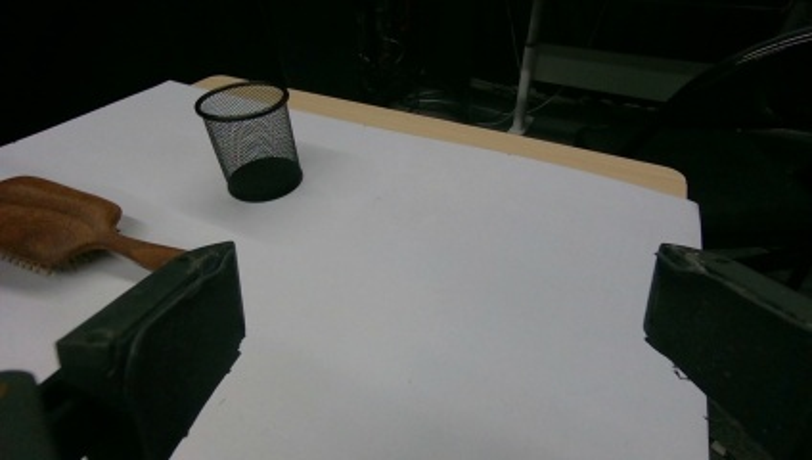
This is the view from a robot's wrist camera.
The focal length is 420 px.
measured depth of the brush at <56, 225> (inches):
13.9
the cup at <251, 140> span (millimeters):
127
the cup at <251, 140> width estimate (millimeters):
75
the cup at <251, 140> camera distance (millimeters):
396
